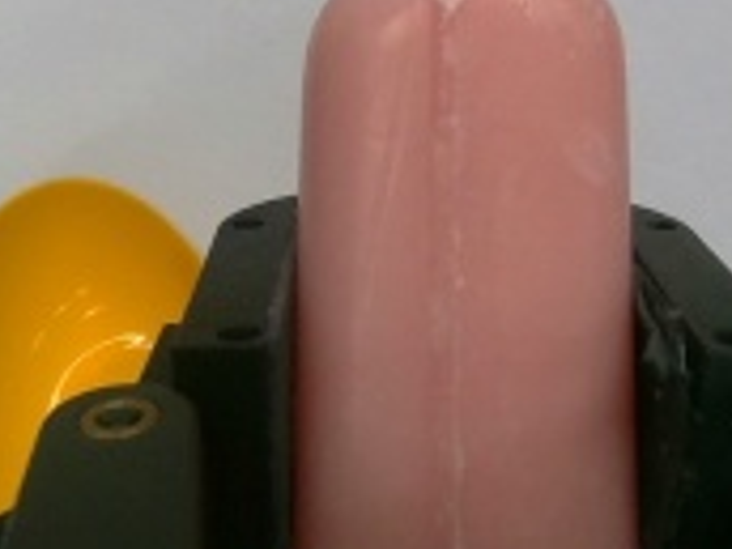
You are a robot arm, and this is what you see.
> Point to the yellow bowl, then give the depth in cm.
(40, 363), 20.0 cm
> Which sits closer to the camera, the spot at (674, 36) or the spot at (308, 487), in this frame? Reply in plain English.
From the camera's viewpoint, the closer of the spot at (674, 36) and the spot at (308, 487) is the spot at (308, 487).
